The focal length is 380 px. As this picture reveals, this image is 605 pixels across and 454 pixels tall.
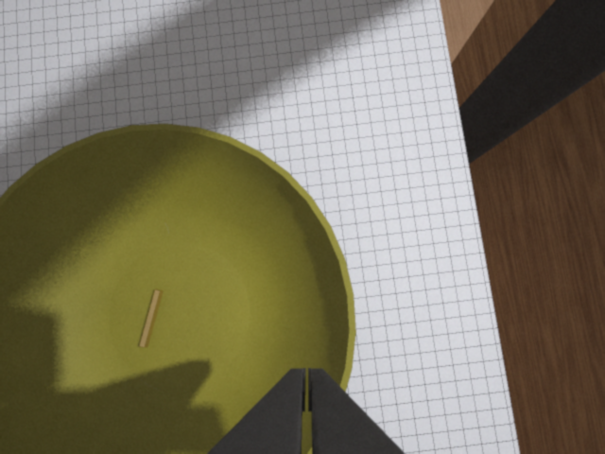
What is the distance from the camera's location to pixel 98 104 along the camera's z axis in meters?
0.23

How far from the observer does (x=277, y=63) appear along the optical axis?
23.0cm

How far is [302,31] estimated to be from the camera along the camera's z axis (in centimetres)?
23.2

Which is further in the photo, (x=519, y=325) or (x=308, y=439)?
(x=519, y=325)

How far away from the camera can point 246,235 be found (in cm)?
20.9

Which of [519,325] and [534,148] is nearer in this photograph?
[534,148]

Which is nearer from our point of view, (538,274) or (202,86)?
(202,86)

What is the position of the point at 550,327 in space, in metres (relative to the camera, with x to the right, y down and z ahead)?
(0.466, 0.189, 0.720)

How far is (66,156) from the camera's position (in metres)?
0.18

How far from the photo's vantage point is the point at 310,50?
0.757ft

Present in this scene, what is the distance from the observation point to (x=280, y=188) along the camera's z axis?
18.4 cm

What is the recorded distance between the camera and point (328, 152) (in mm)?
223

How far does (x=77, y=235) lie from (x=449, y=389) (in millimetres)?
215

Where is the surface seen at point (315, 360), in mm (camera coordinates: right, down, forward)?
(6, 64, 184)

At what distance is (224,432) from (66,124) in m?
0.20

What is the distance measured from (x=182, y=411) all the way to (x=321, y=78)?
0.20 m
